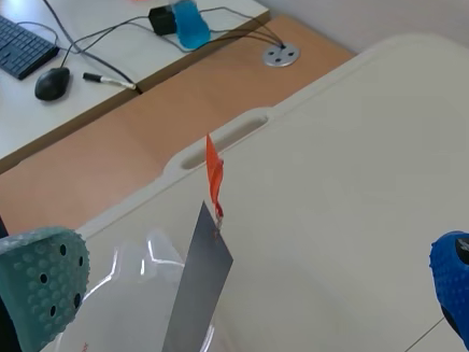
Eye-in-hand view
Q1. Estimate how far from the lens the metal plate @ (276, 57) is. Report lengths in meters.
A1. 0.840m

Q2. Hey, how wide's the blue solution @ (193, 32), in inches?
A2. 2.2in

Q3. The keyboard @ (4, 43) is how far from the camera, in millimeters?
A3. 962mm

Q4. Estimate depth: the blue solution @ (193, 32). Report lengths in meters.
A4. 0.869m

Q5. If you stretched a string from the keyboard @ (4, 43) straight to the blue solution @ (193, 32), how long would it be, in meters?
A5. 0.471m

